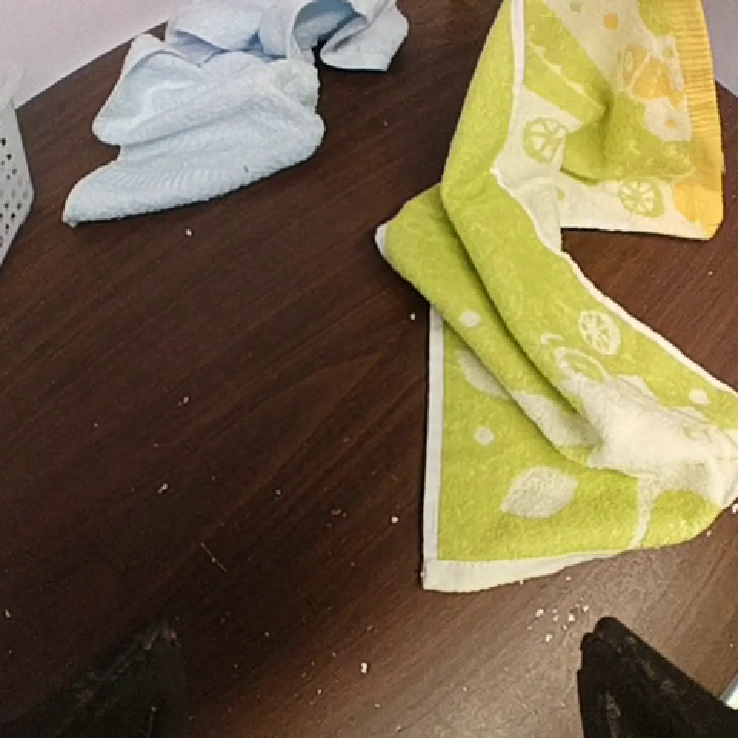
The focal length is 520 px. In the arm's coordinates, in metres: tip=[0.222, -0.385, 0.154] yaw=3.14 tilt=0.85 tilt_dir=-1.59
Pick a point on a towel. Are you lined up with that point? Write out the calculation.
Towel: pixel (206, 114)
Going straight down, the gripper lands at: (374, 627)
Error right in the picture: about -0.113 m
Error up in the picture: about 0.292 m
Picture right, in the arm's axes = (cos(yaw), sin(yaw)) = (cos(3.14), sin(3.14)) = (-1.000, 0.002)
Picture up, in the arm's axes = (-sin(yaw), cos(yaw)) = (-0.002, -1.000)
Move = error right * picture right + error up * picture up = -0.113 * (-1.000, 0.002) + 0.292 * (-0.002, -1.000) = (0.112, -0.292) m
Target = tip + move = (0.222, -0.385) + (0.112, -0.292) = (0.334, -0.677) m
Length of the move = sqrt(0.112^2 + (-0.292)^2) = 0.313 m
Lined up (within 0.02 m)? 0.313 >= 0.02, so no
